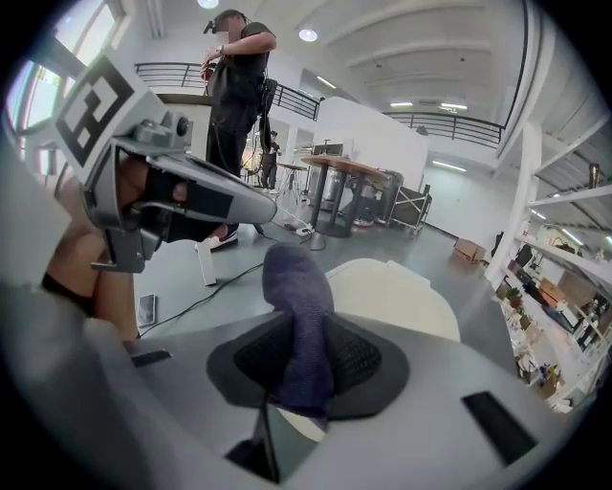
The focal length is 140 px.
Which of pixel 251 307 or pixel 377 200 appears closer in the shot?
pixel 251 307

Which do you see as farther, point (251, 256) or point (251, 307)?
point (251, 256)

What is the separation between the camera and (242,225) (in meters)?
1.37

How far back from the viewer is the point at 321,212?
2.50m

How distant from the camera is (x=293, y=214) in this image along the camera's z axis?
6.797 ft

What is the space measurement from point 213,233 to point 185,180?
8.1 cm

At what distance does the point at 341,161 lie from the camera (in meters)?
1.06

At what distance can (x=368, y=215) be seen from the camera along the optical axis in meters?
2.14

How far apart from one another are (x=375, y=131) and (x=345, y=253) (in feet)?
11.77

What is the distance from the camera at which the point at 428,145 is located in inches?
84.41

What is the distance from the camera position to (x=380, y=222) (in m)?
2.55

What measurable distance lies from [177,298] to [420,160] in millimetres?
4014

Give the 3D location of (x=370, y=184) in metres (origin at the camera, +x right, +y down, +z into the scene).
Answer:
(0.915, -0.802, 1.899)

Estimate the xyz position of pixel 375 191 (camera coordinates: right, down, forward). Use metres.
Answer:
(1.017, -0.716, 1.968)

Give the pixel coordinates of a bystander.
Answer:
(234, 81)

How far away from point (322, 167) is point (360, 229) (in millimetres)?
1049

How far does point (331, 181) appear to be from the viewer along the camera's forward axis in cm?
248.4

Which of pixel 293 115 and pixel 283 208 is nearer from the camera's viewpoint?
pixel 283 208
